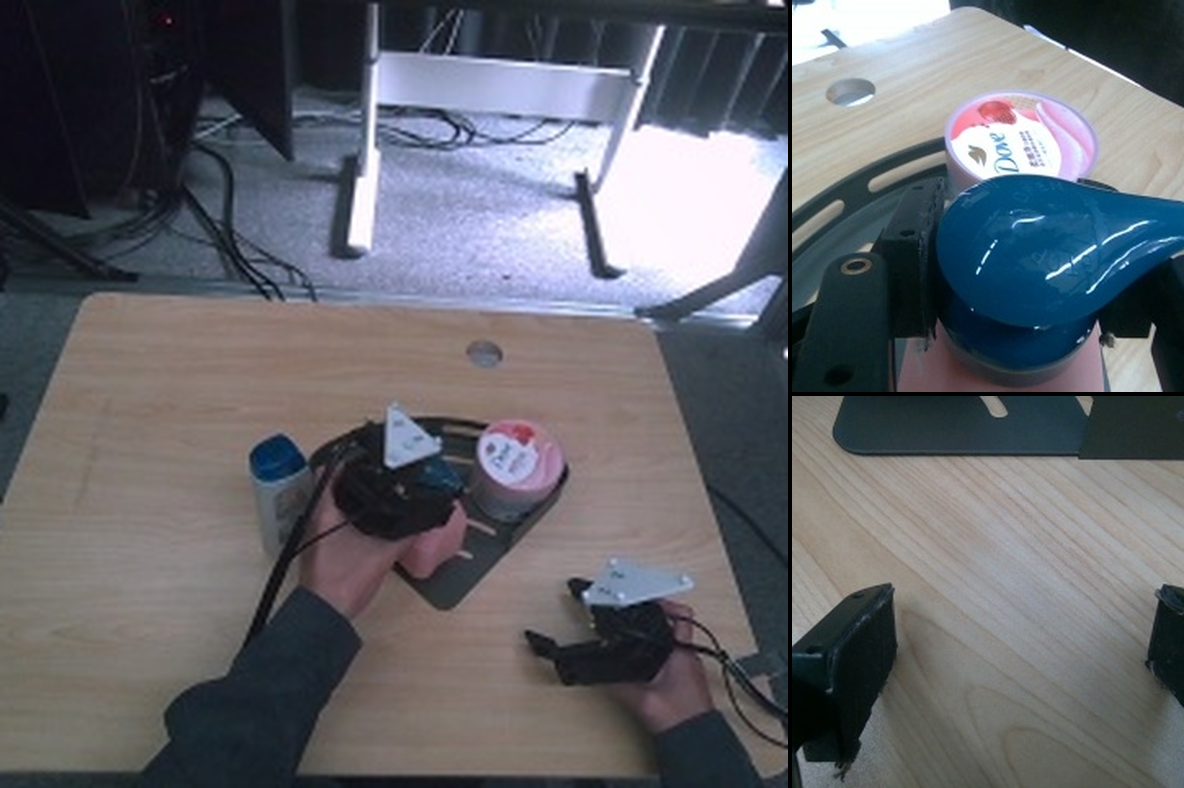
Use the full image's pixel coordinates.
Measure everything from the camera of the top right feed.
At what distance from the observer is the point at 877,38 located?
0.44 meters

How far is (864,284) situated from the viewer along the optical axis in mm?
66

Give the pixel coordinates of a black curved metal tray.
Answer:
[794, 237]

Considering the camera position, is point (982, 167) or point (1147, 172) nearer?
point (982, 167)

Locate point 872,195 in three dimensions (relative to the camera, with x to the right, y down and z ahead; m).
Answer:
(-0.085, -0.001, 0.259)

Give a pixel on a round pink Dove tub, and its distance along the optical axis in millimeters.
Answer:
(1021,142), 219 millimeters

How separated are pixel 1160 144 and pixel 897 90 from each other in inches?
10.51

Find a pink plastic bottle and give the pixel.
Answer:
(1062, 377)

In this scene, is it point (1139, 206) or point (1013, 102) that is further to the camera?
point (1013, 102)

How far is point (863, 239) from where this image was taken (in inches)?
9.76

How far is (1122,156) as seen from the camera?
12.84 inches

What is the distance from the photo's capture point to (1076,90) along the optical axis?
390 millimetres

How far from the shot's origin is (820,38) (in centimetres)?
162.7

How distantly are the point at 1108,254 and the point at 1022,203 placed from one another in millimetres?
21

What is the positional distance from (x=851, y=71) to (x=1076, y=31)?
3.749 feet

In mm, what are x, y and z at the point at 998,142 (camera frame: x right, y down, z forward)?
(6, -32, 217)

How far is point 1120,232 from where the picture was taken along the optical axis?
77mm

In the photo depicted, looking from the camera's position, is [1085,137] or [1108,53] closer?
[1085,137]

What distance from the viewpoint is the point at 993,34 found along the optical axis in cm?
46.1

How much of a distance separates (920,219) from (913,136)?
0.25 m
